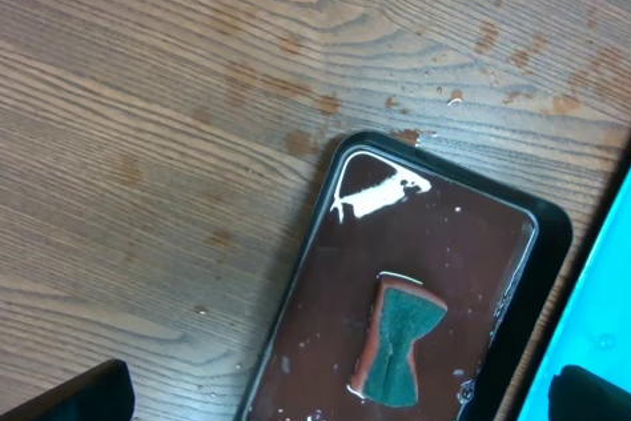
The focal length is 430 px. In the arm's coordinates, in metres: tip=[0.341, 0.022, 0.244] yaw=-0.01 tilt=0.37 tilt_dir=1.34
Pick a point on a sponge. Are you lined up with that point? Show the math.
Sponge: at (410, 309)
Spot straight below the gripper: (313, 244)
Error right in the image: about 0.073 m
Error up in the image: about -0.047 m
Image right, in the arm's axes = (cos(yaw), sin(yaw)) = (cos(-0.01), sin(-0.01)) = (1.000, -0.010)
Image up, in the arm's axes = (-sin(yaw), cos(yaw)) = (0.010, 1.000)
Move = error right * image right + error up * image up = 0.073 * (1.000, -0.010) + (-0.047) * (0.010, 1.000) = (0.073, -0.048) m
Target = tip + move = (0.341, 0.022) + (0.073, -0.048) = (0.414, -0.026) m
Length of the move = sqrt(0.073^2 + (-0.048)^2) = 0.087 m
Lined up (within 0.02 m)? 0.087 >= 0.02, so no
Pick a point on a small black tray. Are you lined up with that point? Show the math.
Small black tray: at (507, 341)
Spot straight below the gripper: (313, 244)
Error right in the image: about 0.157 m
Error up in the image: about -0.077 m
Image right, in the arm's axes = (cos(yaw), sin(yaw)) = (cos(-0.01), sin(-0.01)) = (1.000, -0.010)
Image up, in the arm's axes = (-sin(yaw), cos(yaw)) = (0.010, 1.000)
Move = error right * image right + error up * image up = 0.157 * (1.000, -0.010) + (-0.077) * (0.010, 1.000) = (0.156, -0.079) m
Target = tip + move = (0.341, 0.022) + (0.156, -0.079) = (0.497, -0.057) m
Length of the move = sqrt(0.156^2 + (-0.079)^2) = 0.175 m
Lined up (within 0.02 m)? 0.175 >= 0.02, so no
